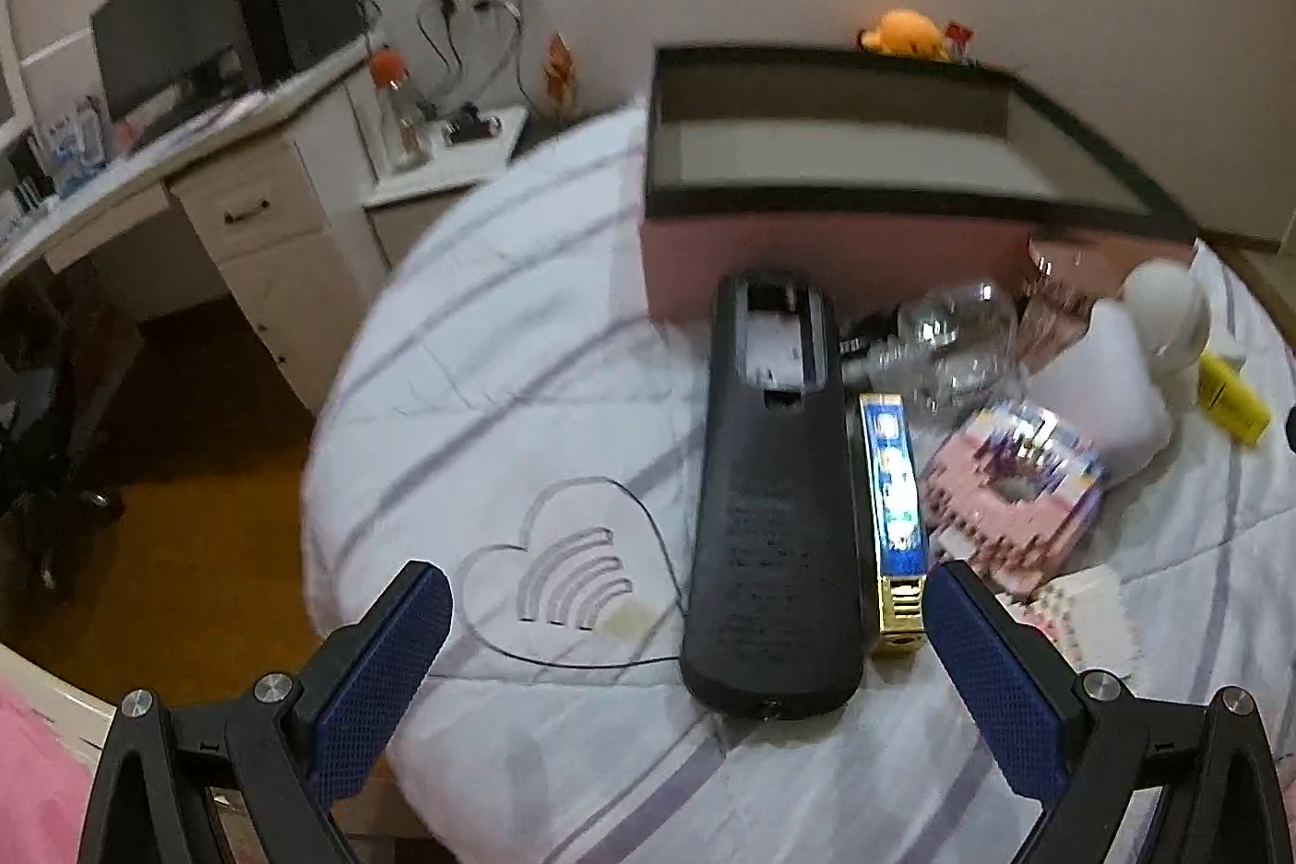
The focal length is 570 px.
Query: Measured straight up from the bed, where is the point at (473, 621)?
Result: 0.0 centimeters
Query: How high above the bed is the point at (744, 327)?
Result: 2.6 centimeters
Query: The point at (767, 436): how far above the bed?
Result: 2.2 centimeters
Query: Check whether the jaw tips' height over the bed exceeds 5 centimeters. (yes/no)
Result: No
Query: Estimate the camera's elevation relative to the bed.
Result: 14.6 centimeters
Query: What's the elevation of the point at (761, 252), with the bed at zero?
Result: 2.7 centimeters
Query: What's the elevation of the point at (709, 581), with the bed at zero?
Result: 1.7 centimeters
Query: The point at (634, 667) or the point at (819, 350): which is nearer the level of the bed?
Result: The point at (634, 667)
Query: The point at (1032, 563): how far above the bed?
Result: 1.7 centimeters
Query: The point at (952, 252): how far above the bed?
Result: 2.8 centimeters
